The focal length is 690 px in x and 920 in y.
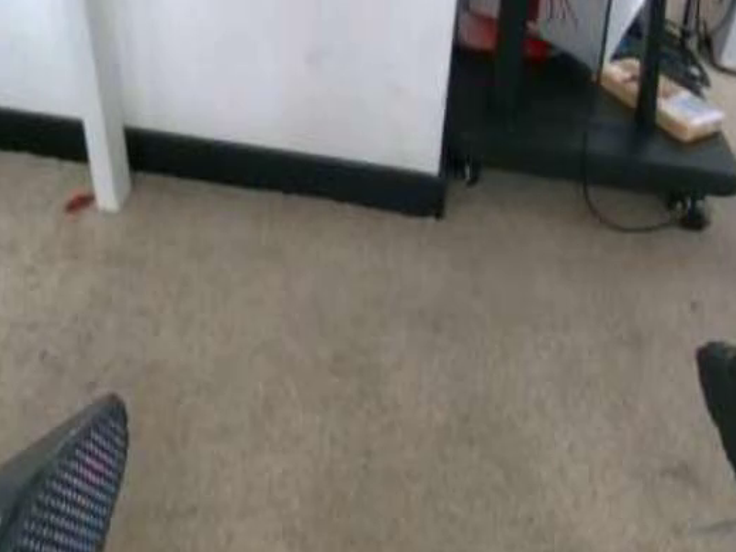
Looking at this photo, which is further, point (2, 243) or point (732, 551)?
point (2, 243)

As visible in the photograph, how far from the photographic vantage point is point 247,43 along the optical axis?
87.5 cm

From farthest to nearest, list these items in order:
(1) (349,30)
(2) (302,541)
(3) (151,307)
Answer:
(1) (349,30)
(3) (151,307)
(2) (302,541)

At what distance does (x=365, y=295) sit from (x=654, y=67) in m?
0.482

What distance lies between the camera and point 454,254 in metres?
0.896

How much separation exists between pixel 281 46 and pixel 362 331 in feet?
0.976

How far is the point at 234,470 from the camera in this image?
0.628 metres

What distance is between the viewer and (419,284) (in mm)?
842

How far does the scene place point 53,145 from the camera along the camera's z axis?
37.66 inches

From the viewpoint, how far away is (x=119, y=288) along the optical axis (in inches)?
31.03

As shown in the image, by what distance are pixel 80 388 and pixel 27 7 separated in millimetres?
429

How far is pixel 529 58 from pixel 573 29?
9.0cm

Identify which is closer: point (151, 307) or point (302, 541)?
point (302, 541)

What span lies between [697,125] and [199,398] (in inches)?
29.57

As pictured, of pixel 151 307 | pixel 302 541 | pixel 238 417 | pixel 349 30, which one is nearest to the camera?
pixel 302 541

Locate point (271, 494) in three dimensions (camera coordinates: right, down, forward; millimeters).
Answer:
(-86, 149, 611)

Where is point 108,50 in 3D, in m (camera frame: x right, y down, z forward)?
(-0.317, -0.206, 0.850)

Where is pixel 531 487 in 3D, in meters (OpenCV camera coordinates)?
(0.156, 0.152, 0.648)

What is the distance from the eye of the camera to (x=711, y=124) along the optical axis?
100.7 centimetres

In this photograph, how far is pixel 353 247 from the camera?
885 millimetres

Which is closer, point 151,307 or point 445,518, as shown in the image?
point 445,518

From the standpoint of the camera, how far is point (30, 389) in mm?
672

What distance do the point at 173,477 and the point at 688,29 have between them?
3.916 ft
